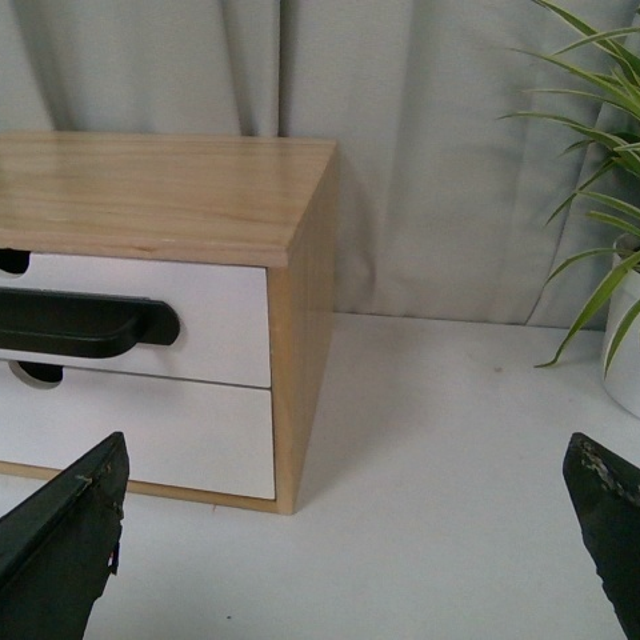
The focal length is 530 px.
the drawer located at <211, 302> z distance from camera: 295 mm
the drawer located at <211, 302> side-to-side offset: left by 54 mm
